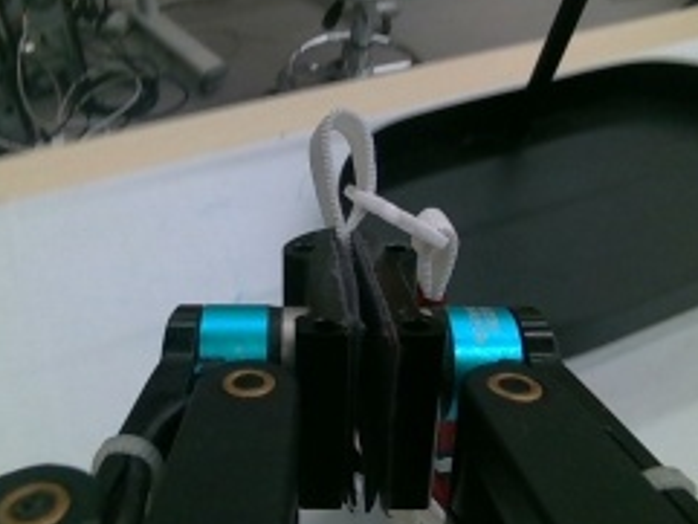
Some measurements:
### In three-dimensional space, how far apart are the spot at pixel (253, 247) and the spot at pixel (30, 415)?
132 mm

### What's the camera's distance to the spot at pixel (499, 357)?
84 mm

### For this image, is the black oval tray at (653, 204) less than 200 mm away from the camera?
No

